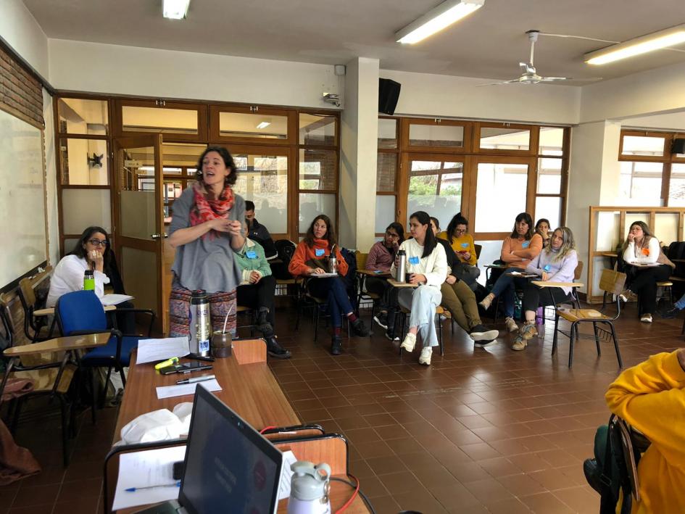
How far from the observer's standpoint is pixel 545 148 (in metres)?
8.13

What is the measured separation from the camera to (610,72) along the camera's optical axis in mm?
7008

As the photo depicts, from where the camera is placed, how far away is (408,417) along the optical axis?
3484 mm

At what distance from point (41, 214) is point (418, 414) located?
13.7 ft

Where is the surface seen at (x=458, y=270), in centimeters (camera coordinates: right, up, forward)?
(130, -15, 570)

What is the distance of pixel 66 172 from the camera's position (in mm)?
6027

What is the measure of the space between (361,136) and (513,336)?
121 inches

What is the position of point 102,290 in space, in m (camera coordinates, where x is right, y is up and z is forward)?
(-1.91, -0.27, 4.04)

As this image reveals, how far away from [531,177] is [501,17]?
3.54 m

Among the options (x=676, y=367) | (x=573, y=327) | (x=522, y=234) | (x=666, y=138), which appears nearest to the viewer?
(x=676, y=367)

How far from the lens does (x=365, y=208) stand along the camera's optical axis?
6.67m

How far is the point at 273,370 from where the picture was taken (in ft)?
14.4

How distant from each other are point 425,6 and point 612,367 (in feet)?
12.2

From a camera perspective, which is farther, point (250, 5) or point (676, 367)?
point (250, 5)

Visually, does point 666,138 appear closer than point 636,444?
No

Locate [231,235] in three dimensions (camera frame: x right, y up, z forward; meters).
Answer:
(-0.56, 0.11, 2.58)

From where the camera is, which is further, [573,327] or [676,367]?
[573,327]

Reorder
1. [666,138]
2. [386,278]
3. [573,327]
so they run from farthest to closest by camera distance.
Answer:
[666,138] → [386,278] → [573,327]

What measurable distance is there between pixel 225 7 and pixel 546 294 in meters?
4.33

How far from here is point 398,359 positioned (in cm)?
480

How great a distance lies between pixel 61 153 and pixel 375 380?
4606mm

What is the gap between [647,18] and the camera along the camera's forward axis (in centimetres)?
495

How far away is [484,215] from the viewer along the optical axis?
7.88 meters
